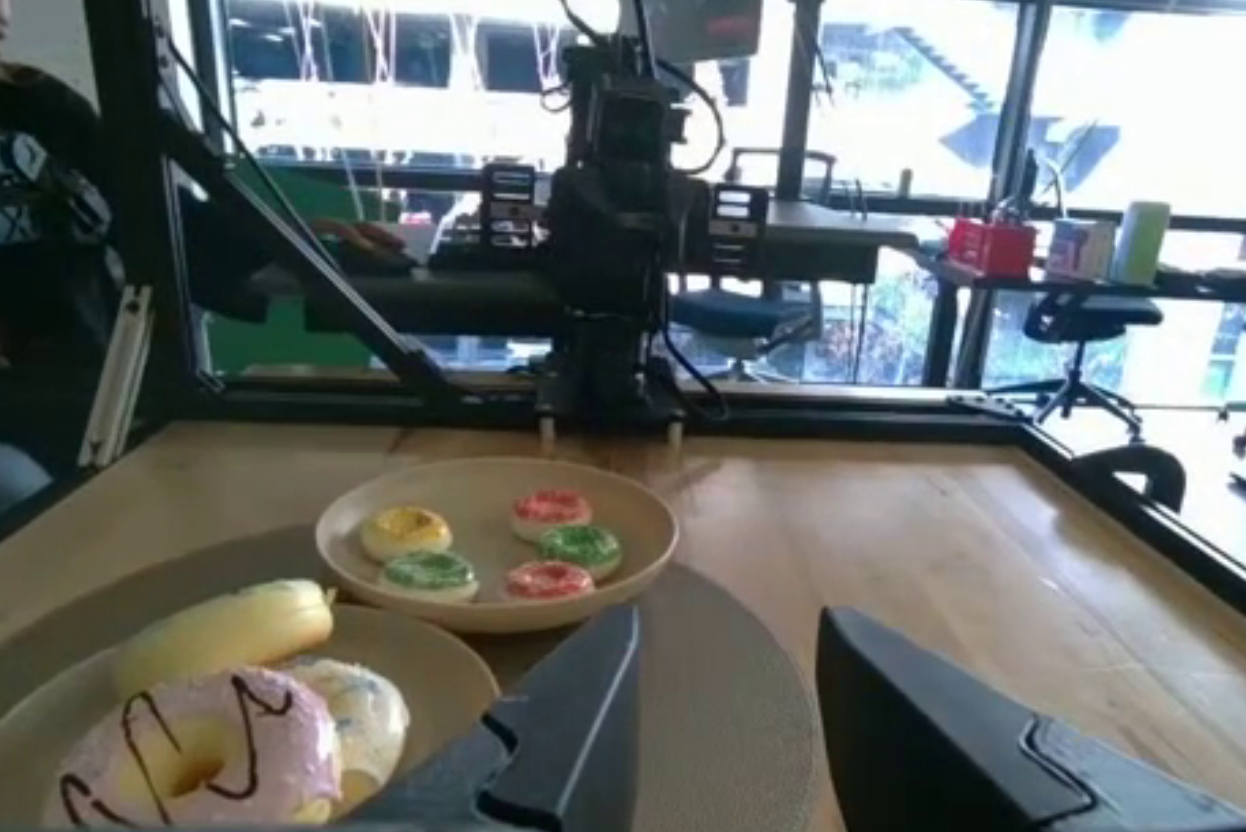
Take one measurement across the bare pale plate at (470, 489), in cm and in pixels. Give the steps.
Real size ≈ 18.6 cm
Edges: (320, 545), (674, 545)
Size in the image = 674 - 320 = 354 px
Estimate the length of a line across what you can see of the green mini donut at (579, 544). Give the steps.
Real size ≈ 4.3 cm
Edges: (541, 553), (620, 553)
Size in the image = 620 - 541 = 79 px
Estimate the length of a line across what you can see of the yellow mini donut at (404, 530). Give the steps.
Real size ≈ 4.9 cm
Edges: (360, 539), (449, 525)
Size in the image = √((449 - 360)² + (539 - 525)²) = 90 px
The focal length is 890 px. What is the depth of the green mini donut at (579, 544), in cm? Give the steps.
Distance = focal length × real size / size in the image = 890 × 4.3 / 79 = 48.4 cm
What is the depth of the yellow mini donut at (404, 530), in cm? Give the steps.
Distance = focal length × real size / size in the image = 890 × 4.9 / 90 = 48.5 cm
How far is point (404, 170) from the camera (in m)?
3.15
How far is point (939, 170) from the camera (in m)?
3.33
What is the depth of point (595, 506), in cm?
54.2
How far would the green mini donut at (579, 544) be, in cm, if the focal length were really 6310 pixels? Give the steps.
Distance = focal length × real size / size in the image = 6310 × 4.3 / 79 = 343.5 cm
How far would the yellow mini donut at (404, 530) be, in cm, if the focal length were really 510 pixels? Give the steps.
Distance = focal length × real size / size in the image = 510 × 4.9 / 90 = 27.8 cm
